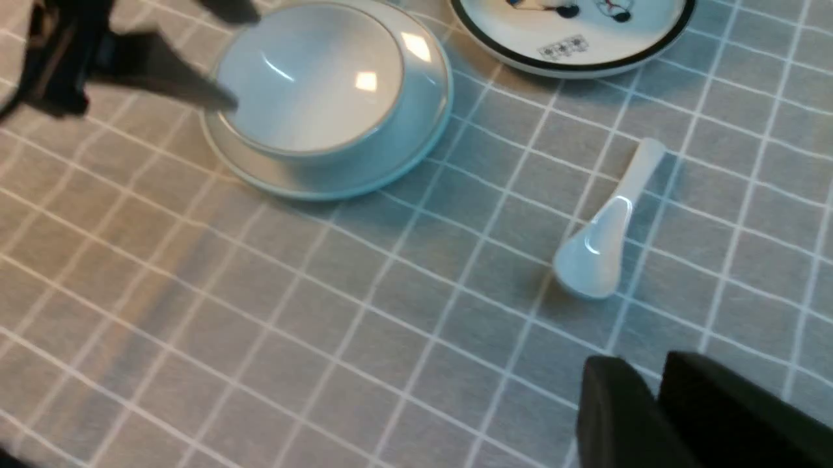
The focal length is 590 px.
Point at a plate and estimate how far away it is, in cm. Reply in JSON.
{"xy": [586, 39], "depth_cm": 45.2}
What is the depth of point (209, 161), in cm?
42.5
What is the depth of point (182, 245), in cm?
39.7
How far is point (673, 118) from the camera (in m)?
0.425
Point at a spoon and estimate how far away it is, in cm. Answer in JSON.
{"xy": [588, 257], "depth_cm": 36.0}
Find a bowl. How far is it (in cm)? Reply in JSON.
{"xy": [310, 69], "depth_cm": 39.9}
